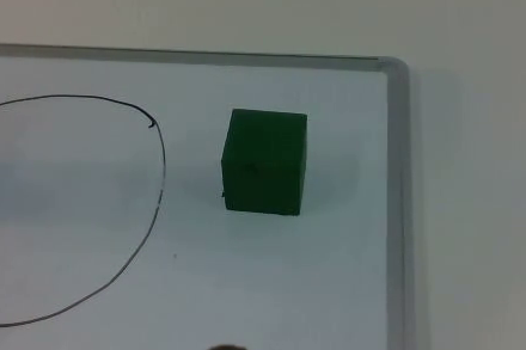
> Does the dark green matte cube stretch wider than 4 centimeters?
Yes.
